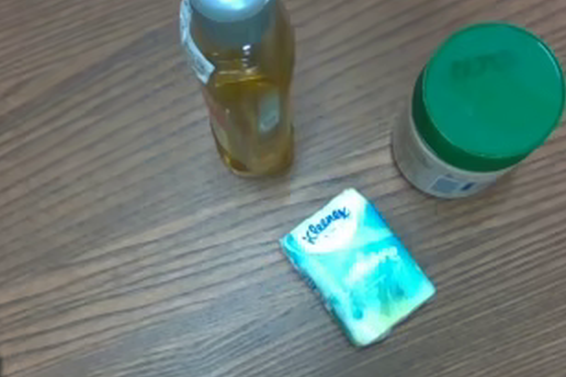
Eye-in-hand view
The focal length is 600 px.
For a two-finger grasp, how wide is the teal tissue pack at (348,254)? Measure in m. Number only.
0.051
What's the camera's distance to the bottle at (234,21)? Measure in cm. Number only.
20.4
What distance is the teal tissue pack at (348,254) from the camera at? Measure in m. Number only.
0.321
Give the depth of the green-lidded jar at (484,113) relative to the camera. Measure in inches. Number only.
10.6
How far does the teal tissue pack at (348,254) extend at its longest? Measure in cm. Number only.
7.3
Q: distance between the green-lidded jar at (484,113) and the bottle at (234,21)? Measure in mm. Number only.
130
